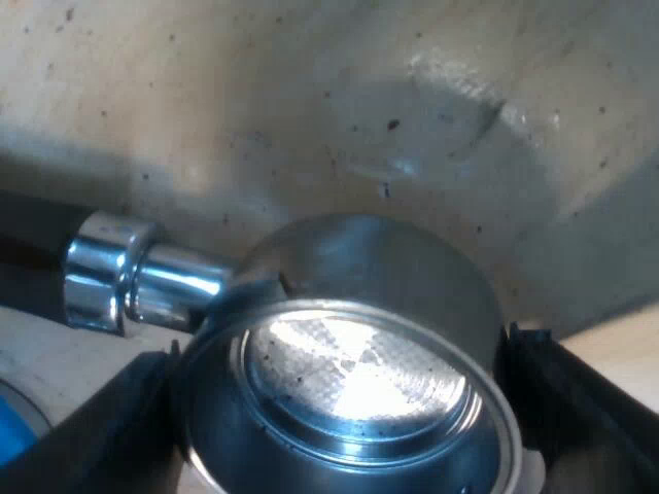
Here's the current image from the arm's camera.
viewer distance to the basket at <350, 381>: 13 cm.
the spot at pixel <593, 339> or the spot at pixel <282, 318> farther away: The spot at pixel <593, 339>.
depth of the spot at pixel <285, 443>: 13 cm.
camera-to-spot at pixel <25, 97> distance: 13 cm.
